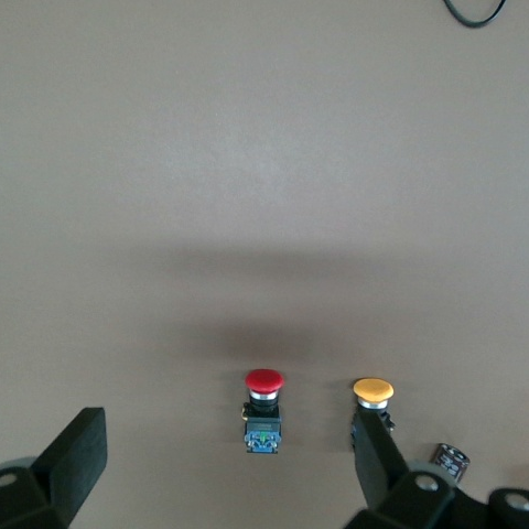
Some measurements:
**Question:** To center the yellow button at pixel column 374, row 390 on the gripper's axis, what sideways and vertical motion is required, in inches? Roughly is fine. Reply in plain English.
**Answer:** To center the yellow button at pixel column 374, row 390 on the tool axis, the gripper moves 5 in to the right and 4 in down.

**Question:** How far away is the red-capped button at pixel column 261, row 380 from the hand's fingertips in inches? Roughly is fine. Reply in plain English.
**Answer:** The straight-line distance between the gripper tips and the red-capped button at pixel column 261, row 380 is 10 in.

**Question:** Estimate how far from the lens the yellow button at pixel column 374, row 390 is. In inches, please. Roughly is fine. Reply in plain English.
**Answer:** The picture puts the yellow button at pixel column 374, row 390 at a depth of 16 in.

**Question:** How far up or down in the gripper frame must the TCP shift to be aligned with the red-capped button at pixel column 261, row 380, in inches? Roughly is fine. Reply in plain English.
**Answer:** The gripper's vertical error to the red-capped button at pixel column 261, row 380, expressed in its own frame, is 3 in down.

